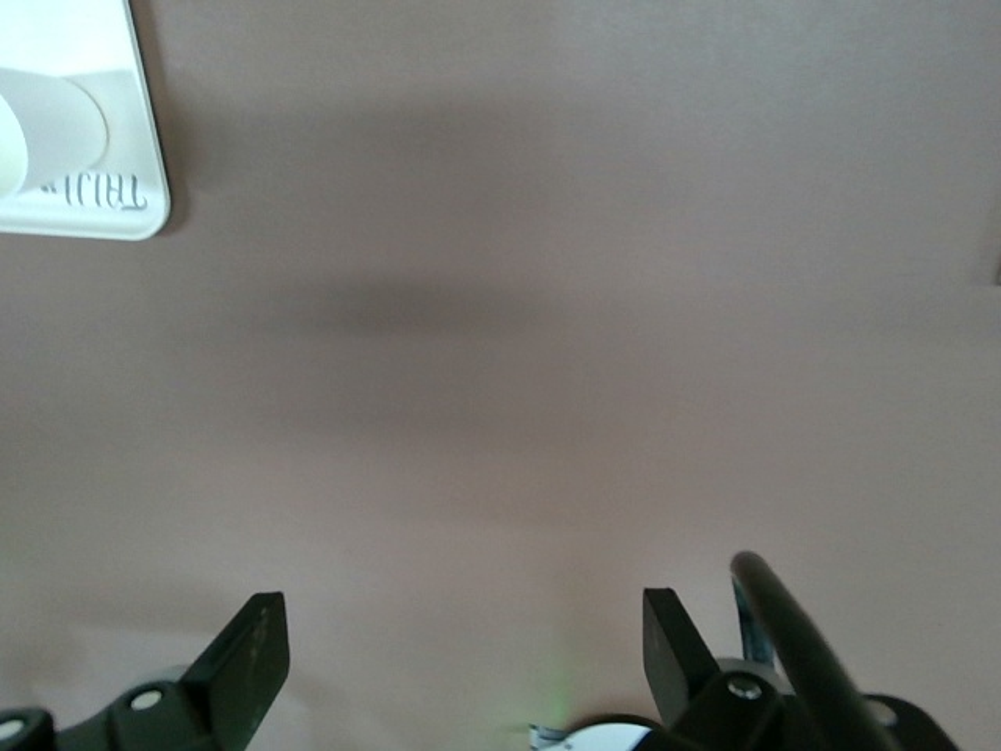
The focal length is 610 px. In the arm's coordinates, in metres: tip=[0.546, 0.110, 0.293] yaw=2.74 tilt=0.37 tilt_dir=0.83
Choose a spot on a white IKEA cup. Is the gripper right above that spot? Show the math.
White IKEA cup: pixel (53, 133)
Going straight down, the gripper lands at: (537, 276)
Gap right in the picture ~ -0.288 m
Gap up in the picture ~ 0.098 m
Picture right, in the arm's axes = (cos(yaw), sin(yaw)) = (cos(2.74), sin(2.74)) = (-0.920, 0.391)
Picture up, in the arm's axes = (-sin(yaw), cos(yaw)) = (-0.391, -0.920)
Move = gap right * picture right + gap up * picture up = -0.288 * (-0.920, 0.391) + 0.098 * (-0.391, -0.920) = (0.227, -0.203) m
Target = tip + move = (0.546, 0.110) + (0.227, -0.203) = (0.773, -0.093) m
Distance to move = sqrt(0.227**2 + (-0.203)**2) = 0.305 m
Lined up (within 0.02 m)? 0.305 >= 0.02, so no
